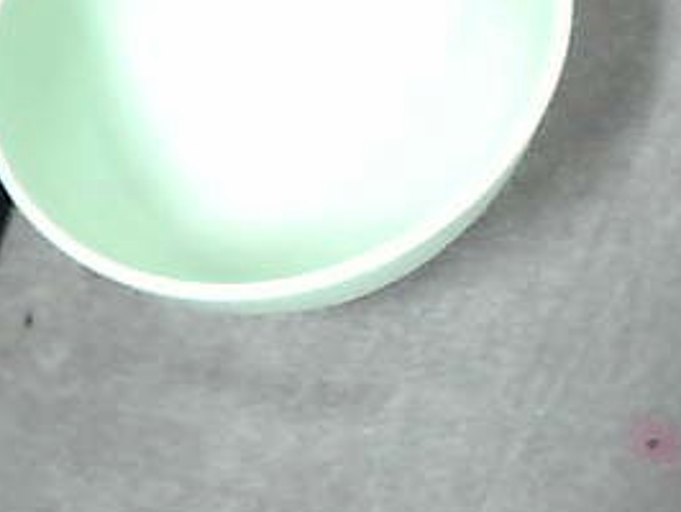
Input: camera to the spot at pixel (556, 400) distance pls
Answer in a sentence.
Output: The depth at the spot at pixel (556, 400) is 27.6 cm.
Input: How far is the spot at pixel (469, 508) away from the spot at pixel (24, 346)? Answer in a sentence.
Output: A straight line from the spot at pixel (469, 508) to the spot at pixel (24, 346) would be 12.3 cm long.
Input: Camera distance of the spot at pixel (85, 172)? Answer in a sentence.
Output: The range from the camera to the spot at pixel (85, 172) is 29.4 cm.
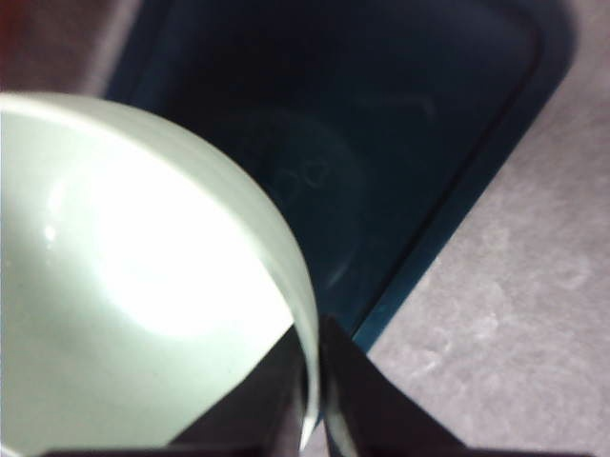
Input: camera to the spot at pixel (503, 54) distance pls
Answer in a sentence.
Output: The depth at the spot at pixel (503, 54) is 15.5 cm.
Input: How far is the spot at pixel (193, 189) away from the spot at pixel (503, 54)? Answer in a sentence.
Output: A straight line from the spot at pixel (193, 189) to the spot at pixel (503, 54) would be 13.0 cm long.
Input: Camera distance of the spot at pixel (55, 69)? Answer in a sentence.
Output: The range from the camera to the spot at pixel (55, 69) is 18.6 cm.
